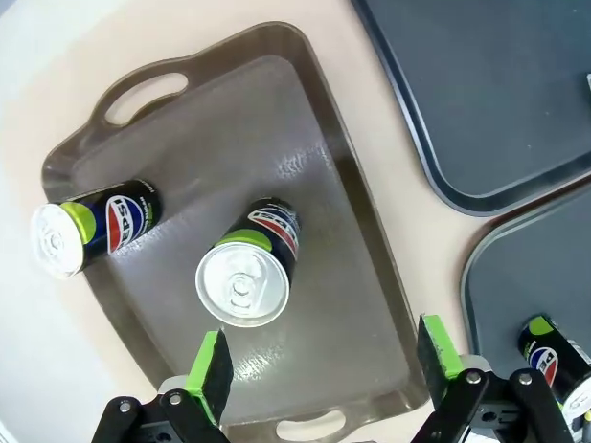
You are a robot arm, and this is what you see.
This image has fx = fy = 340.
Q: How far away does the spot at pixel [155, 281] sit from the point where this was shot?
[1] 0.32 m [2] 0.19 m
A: [1]
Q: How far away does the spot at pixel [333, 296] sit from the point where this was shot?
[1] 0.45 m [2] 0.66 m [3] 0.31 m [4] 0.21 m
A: [3]
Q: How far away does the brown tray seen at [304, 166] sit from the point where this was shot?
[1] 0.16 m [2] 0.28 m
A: [2]
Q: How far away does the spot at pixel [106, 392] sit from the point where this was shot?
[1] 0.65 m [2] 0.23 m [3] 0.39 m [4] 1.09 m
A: [3]
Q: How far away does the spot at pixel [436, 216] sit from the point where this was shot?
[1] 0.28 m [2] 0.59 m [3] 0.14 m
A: [1]
